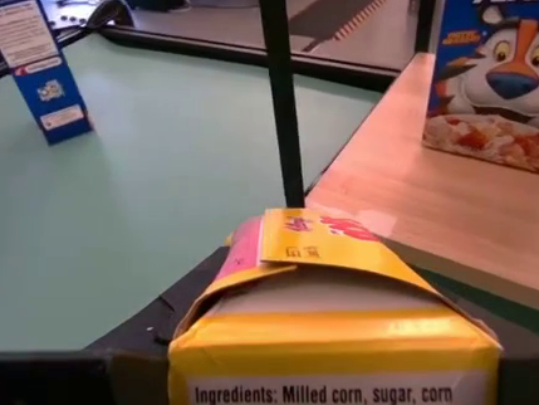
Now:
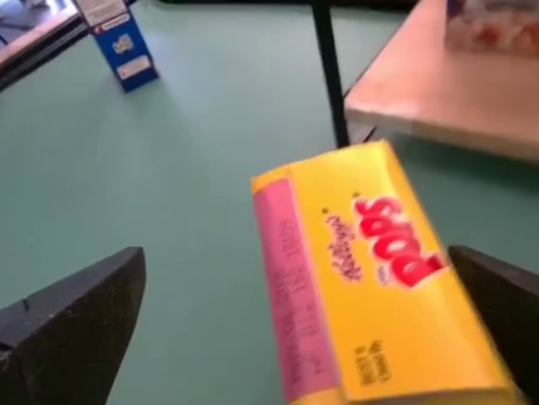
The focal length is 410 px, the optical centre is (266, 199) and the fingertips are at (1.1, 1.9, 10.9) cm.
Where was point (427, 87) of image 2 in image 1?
[403, 193]
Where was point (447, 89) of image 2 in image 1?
[427, 198]
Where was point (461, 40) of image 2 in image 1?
[444, 140]
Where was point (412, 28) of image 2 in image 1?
[387, 114]
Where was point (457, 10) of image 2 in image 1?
[441, 107]
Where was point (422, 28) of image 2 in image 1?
[398, 116]
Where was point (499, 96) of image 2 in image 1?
[488, 215]
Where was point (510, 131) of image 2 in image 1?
[503, 269]
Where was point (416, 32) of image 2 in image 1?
[391, 119]
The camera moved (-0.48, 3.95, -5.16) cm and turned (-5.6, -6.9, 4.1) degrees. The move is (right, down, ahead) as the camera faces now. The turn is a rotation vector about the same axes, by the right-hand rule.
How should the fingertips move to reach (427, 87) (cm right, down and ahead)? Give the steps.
Match in image 1: (403, 193)
Lens distortion: small
Corrected for the turn = (403, 193) rotated by (5.6, 6.9, -4.1) degrees = (459, 139)
Shift in y = 139 - 87 = 52 px
Pixels from centre = 139 - 199 = -60 px
Depth = (focal length · move down - pixels from centre · move ahead) / shift = (410 · 3.95 - (-60) · (-5.16)) / 52 = (1619.5 - 309.6) / 52 = 1309.9 / 52 = 25.2 cm
Right of the camera ≈ 10.0 cm
Down from the camera ≈ -7.0 cm
From the fingertips = (right, down, depth) - fingertips = (10.0, -7.0, 25.2) - (1.1, 1.9, 10.9) = (8.9, -8.9, 14.3) cm
Between the fingers? no
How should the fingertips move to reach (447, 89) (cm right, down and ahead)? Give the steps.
Match in image 1: (427, 198)
Lens distortion: small
Corrected for the turn = (427, 198) rotated by (5.6, 6.9, -4.1) degrees = (486, 142)
Shift in y = 142 - 89 = 53 px
Pixels from centre = 142 - 199 = -57 px
Depth = (focal length · move down - pixels from centre · move ahead) / shift = (410 · 3.95 - (-57) · (-5.16)) / 53 = (1619.5 - 294.12) / 53 = 1325.38 / 53 = 25.0 cm
Right of the camera = (x - centre x) · depth / focal length = (447 - 266) · 25.0 / 410 = 11.0 cm
Down from the camera = (y - centre y) · depth / focal length = (89 - 199) · 25.0 / 410 = -6.7 cm
From the fingertips = (right, down, depth) - fingertips = (11.0, -6.7, 25.0) - (1.1, 1.9, 10.9) = (9.9, -8.6, 14.1) cm
Between the fingers? no
